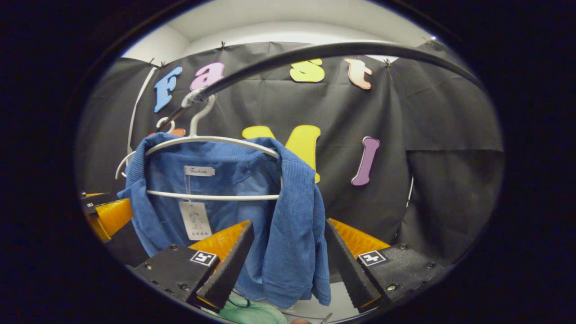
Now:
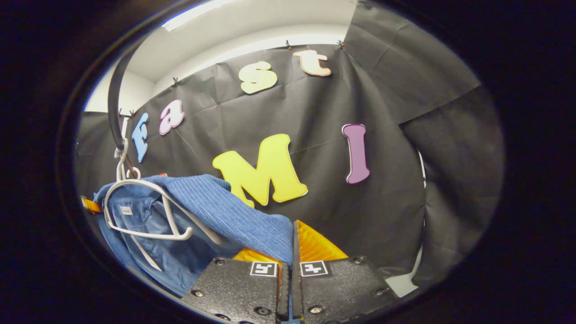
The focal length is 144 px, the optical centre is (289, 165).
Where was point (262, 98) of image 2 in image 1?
[305, 89]
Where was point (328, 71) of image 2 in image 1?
[369, 85]
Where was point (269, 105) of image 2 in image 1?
[310, 98]
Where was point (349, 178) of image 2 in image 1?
[354, 180]
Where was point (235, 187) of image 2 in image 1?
hidden
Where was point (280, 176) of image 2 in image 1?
hidden
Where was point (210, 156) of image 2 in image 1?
[242, 125]
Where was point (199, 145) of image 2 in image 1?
[231, 111]
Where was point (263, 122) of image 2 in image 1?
[301, 111]
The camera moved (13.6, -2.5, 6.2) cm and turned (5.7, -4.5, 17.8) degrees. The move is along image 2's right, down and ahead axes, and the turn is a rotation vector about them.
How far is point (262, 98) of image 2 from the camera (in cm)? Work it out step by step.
Match in image 1: (305, 89)
Lens distortion: too large to triangulate
Estimated depth ≈ 59.6 cm
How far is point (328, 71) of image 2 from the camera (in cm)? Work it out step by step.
Match in image 1: (369, 85)
Lens distortion: too large to triangulate
Estimated depth ≈ 61.1 cm
